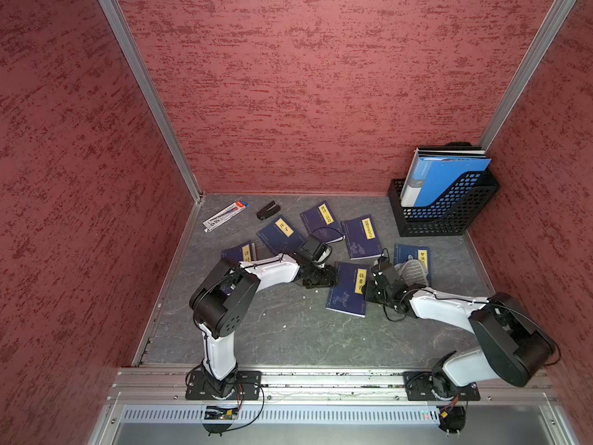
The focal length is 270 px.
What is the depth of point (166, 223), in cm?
102.7
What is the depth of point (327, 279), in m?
0.834
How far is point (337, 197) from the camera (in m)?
1.239
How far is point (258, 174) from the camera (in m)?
1.177
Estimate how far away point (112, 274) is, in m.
0.745
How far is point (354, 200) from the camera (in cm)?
122.4
